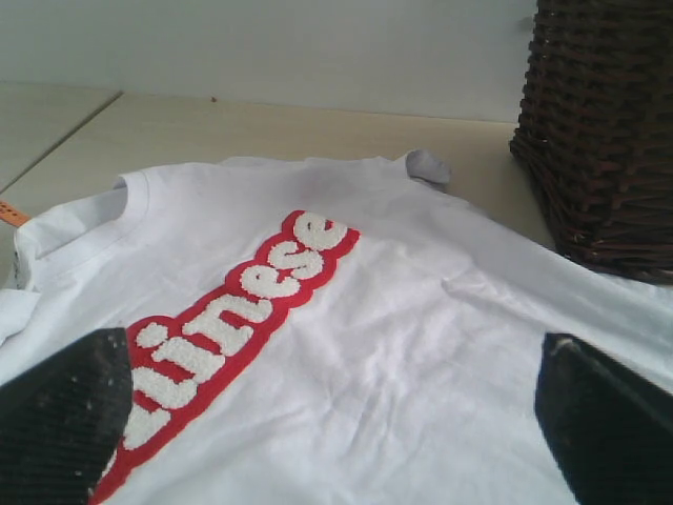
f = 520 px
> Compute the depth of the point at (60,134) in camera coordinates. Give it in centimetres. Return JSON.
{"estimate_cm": 59.5}
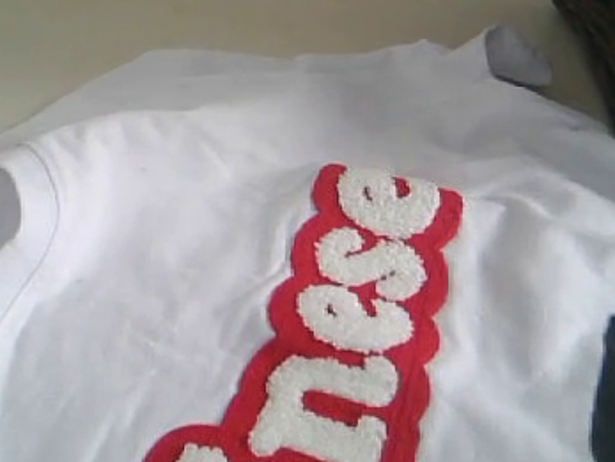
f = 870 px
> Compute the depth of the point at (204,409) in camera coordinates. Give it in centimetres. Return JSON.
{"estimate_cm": 32.0}
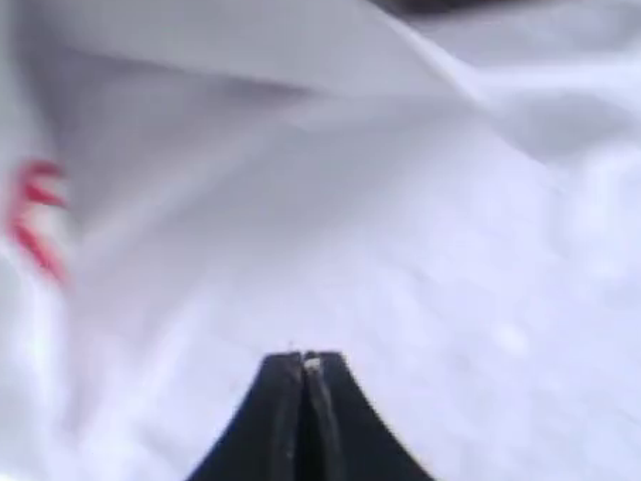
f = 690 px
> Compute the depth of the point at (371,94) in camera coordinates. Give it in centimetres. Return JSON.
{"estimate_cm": 31.4}
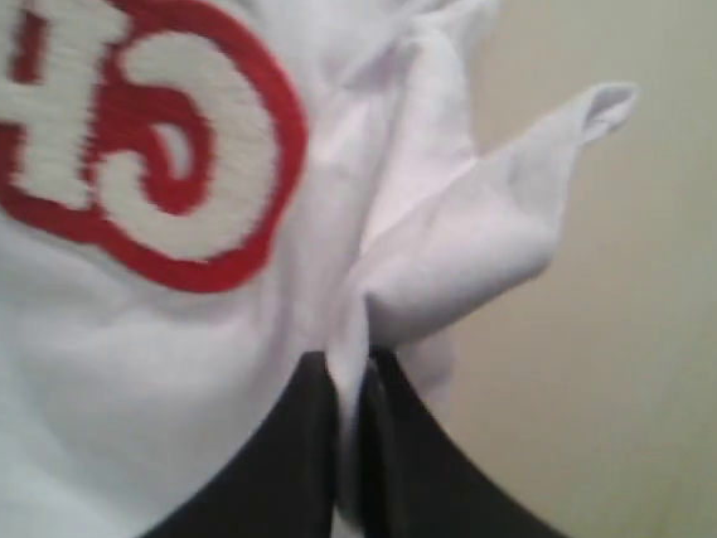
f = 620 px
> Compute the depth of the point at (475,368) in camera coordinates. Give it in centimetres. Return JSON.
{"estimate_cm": 23.0}
